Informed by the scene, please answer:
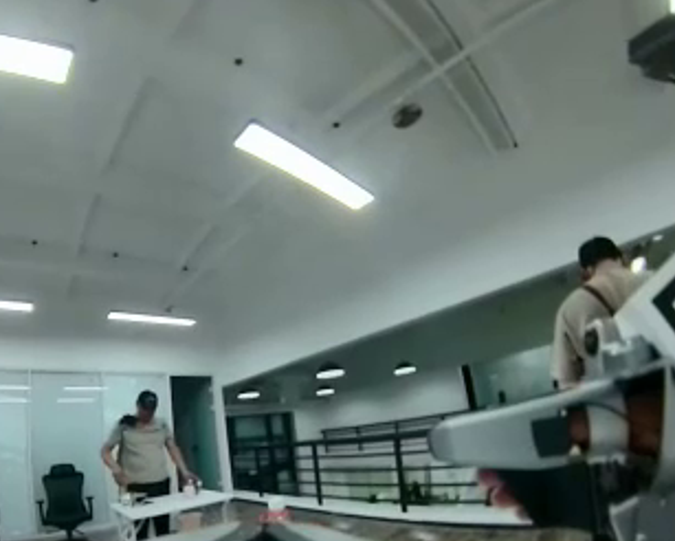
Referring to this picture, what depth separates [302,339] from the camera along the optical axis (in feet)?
14.281

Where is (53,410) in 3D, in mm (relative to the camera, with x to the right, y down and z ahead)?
(-3773, 1710, 3094)

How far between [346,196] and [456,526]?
3.023 meters

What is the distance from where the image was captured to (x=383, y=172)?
365.8cm

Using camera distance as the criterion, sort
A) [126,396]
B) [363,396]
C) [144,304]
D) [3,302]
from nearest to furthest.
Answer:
[3,302] < [126,396] < [144,304] < [363,396]

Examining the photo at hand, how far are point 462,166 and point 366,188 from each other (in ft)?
4.997

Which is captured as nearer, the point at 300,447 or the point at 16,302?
the point at 16,302

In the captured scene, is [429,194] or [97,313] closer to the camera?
[429,194]

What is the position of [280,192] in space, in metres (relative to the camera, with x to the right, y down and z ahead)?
(-0.572, -0.827, 3.512)

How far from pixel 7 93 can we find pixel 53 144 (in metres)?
0.615

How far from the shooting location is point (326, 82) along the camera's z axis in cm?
262.9

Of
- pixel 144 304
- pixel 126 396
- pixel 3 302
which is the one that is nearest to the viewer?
pixel 3 302

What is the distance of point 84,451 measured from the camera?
311.8 cm

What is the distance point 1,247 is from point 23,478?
299.1 centimetres

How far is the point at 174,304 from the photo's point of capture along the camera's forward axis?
5.017 m

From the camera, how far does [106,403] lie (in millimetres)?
3723

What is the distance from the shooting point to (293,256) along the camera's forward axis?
4759 mm

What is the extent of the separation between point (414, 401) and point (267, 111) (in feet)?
17.923

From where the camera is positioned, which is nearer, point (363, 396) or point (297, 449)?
point (297, 449)

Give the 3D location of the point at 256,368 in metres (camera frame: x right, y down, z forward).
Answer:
(-1.216, 1.473, 4.782)

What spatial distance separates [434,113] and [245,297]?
12.225 feet

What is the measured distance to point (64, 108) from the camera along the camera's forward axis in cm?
200.3

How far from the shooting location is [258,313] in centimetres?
500.8
